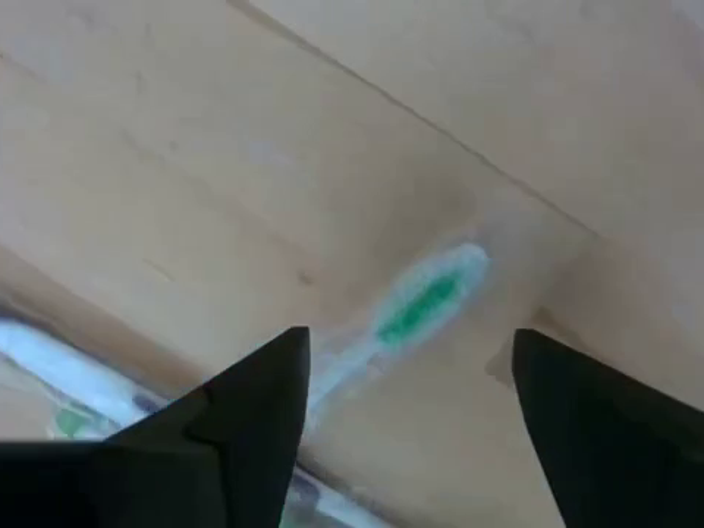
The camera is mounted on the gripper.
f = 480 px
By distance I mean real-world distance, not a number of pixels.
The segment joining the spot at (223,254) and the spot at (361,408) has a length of 0.06 m.
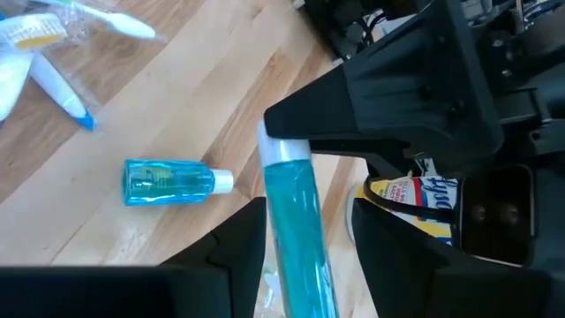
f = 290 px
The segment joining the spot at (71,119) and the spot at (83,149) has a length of 0.02 m.
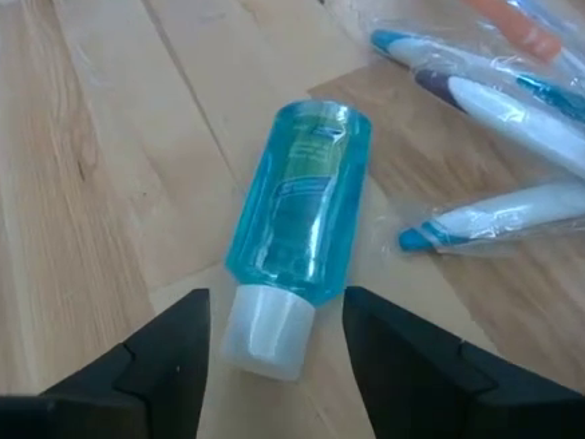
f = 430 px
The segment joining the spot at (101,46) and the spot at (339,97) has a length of 0.12 m.
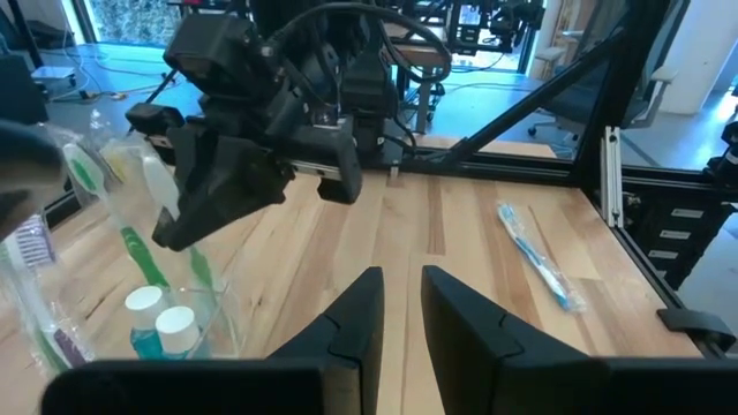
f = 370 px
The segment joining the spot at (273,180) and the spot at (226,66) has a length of 0.08 m.
